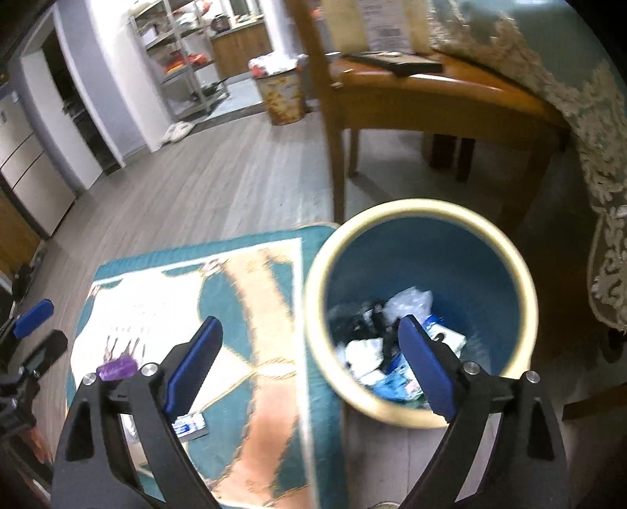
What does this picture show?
A robot gripper with blue-padded fingers is held over a patterned rug and an open bin of rubbish in a home.
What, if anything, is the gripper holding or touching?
The gripper's fingers are open and it does not appear to be holding anything.
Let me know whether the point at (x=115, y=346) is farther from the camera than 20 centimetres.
yes
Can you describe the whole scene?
A gripper with blue pads reaches over a teal, cream and tan rug and a round bin with a cream rim and some rubbish inside. A wooden chair with a dark object on its seat stands behind the bin on a grey wood-look floor. In the background are a doorway, a metal shelving rack and another, patterned bin.
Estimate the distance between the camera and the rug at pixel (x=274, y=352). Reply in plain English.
Roughly 24.0 centimetres from the viewpoint.
